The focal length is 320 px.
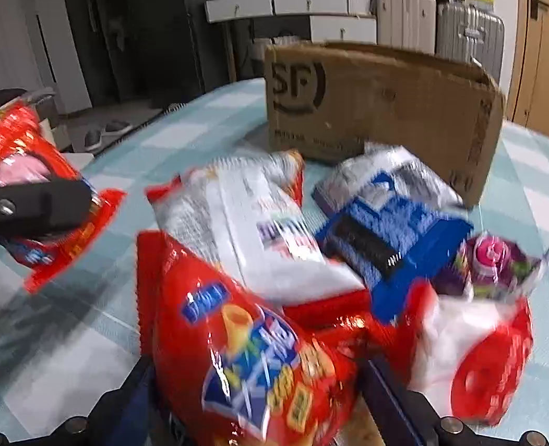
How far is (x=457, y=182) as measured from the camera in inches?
9.28

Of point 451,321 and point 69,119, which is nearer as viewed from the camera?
point 451,321

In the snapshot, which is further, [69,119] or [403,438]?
[69,119]

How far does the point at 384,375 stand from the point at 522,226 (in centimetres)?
25.1

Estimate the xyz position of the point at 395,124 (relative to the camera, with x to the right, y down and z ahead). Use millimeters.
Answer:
(98, -83, 241)

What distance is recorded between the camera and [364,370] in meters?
0.098

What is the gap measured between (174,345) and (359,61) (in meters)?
0.238

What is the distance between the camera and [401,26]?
147.2 cm

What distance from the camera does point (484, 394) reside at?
0.318 feet

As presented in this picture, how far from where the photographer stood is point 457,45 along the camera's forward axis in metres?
1.376

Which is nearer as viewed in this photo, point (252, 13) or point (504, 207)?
point (504, 207)

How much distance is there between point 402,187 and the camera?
0.723 ft

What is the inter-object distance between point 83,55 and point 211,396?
3.464m

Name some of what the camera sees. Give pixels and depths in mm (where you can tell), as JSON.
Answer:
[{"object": "red-and-white packet", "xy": [483, 363], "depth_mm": 98}, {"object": "white bag", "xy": [264, 228]}, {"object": "blue packet", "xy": [400, 238], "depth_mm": 157}, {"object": "purple packet", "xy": [499, 259], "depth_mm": 139}]

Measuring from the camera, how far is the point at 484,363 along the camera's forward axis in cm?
9.8

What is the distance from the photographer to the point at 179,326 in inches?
3.22

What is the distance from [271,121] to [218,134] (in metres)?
0.149

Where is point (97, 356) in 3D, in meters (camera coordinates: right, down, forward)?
(-0.110, 0.079, 0.164)
